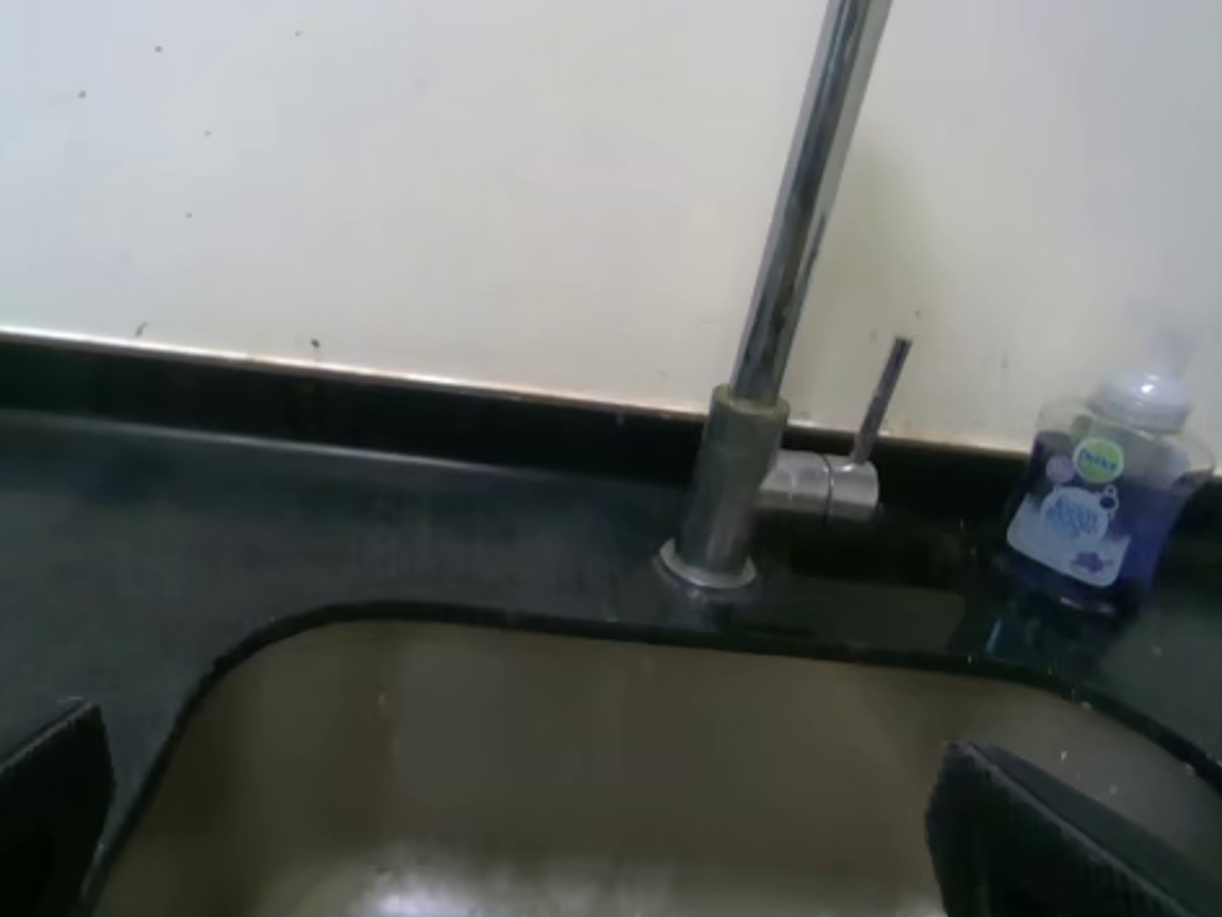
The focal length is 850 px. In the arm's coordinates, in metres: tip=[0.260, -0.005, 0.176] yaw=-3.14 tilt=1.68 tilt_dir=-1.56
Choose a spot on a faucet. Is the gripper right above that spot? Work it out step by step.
Faucet: pixel (796, 304)
Where the gripper would land: below the picture
Offset right in the picture ≈ 0.110 m
Offset up in the picture ≈ 0.322 m
Picture right, in the arm's axes = (cos(yaw), sin(yaw)) = (cos(-3.14), sin(-3.14)) = (-1.000, -0.002)
Picture up, in the arm's axes = (-sin(yaw), cos(yaw)) = (0.002, -1.000)
Move = offset right * picture right + offset up * picture up = 0.110 * (-1.000, -0.002) + 0.322 * (0.002, -1.000) = (-0.109, -0.322) m
Target = tip + move = (0.260, -0.005) + (-0.109, -0.322) = (0.151, -0.327) m
Distance to move = sqrt((-0.109)^2 + (-0.322)^2) = 0.340 m
Lined up (within 0.02 m)? 0.340 >= 0.02, so no
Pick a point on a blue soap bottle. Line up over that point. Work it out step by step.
Blue soap bottle: pixel (1099, 501)
Where the gripper would land: below the picture
Offset right in the picture ≈ 0.288 m
Offset up in the picture ≈ 0.323 m
Picture right, in the arm's axes = (cos(yaw), sin(yaw)) = (cos(-3.14), sin(-3.14)) = (-1.000, -0.002)
Picture up, in the arm's axes = (-sin(yaw), cos(yaw)) = (0.002, -1.000)
Move = offset right * picture right + offset up * picture up = 0.288 * (-1.000, -0.002) + 0.323 * (0.002, -1.000) = (-0.287, -0.324) m
Target = tip + move = (0.260, -0.005) + (-0.287, -0.324) = (-0.027, -0.329) m
Distance to move = sqrt((-0.287)^2 + (-0.324)^2) = 0.433 m
Lined up already (within 0.02 m)? 0.433 >= 0.02, so no
